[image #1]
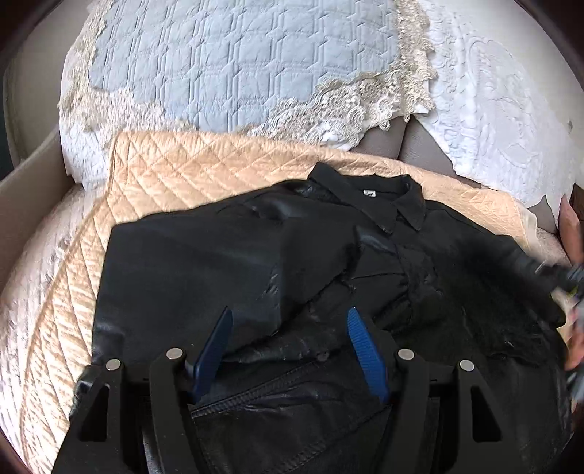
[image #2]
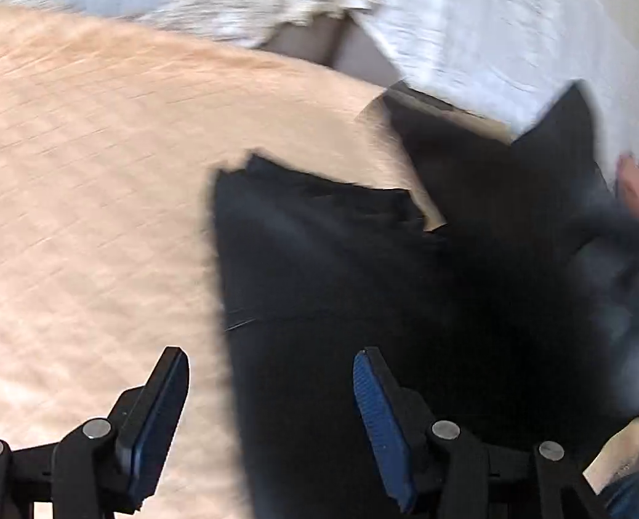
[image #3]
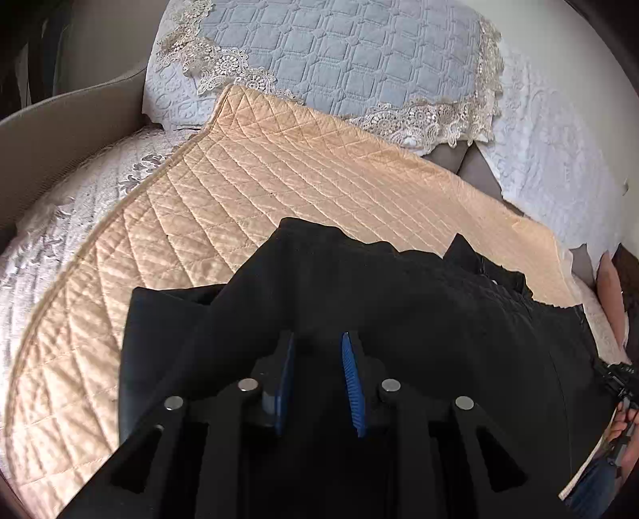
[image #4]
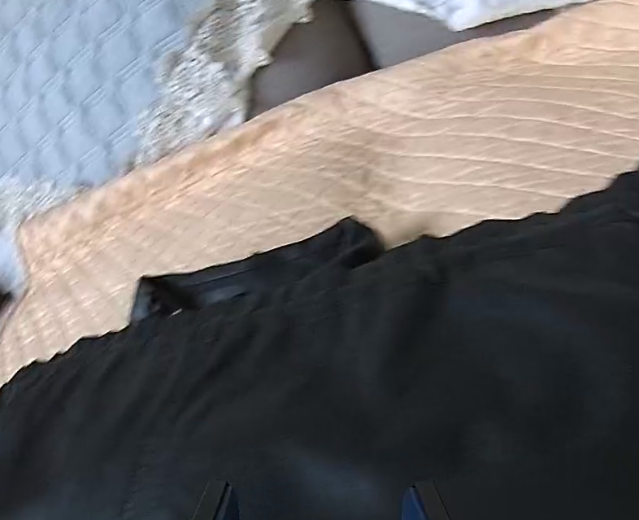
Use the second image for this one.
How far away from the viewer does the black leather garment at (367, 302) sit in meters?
0.207 m.

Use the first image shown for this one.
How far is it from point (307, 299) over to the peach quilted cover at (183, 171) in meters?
0.251 m.

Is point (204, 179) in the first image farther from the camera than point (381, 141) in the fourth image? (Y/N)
N.

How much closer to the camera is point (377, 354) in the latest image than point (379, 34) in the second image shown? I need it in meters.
0.321 m.

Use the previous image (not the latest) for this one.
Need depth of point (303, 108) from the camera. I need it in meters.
0.354 m.

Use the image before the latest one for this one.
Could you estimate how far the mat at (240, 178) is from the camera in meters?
0.253 m.

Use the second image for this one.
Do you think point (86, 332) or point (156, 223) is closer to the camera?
Point (86, 332).

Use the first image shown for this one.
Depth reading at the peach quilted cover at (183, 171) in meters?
0.284 m.

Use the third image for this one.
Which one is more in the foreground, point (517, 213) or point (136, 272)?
Point (136, 272).

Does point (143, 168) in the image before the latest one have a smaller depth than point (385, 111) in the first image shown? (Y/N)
Y.

